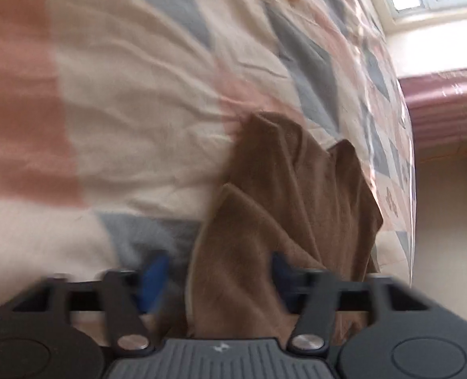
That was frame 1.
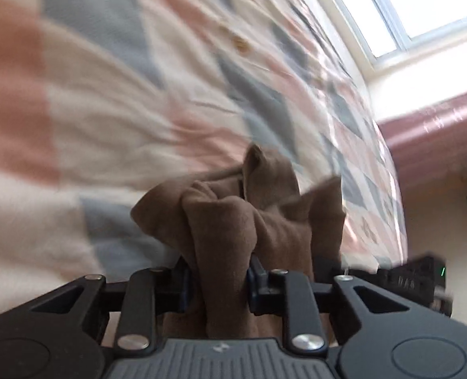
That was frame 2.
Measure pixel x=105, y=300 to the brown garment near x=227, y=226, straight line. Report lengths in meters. 0.051 m
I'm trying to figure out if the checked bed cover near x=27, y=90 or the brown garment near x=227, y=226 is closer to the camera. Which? the brown garment
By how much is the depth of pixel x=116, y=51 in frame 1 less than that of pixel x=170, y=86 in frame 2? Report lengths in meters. 0.144 m
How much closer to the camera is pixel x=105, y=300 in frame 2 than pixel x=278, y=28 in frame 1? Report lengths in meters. 0.197 m
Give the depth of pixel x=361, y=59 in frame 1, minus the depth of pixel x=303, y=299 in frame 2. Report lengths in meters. 0.528 m
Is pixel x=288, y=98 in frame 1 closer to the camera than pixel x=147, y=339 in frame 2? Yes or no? no
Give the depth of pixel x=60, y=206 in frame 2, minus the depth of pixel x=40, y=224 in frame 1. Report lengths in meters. 0.061 m
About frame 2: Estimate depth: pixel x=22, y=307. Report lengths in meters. 0.063 m
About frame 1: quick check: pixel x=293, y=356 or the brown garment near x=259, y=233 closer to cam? pixel x=293, y=356
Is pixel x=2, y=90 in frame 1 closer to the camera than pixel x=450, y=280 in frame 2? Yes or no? yes
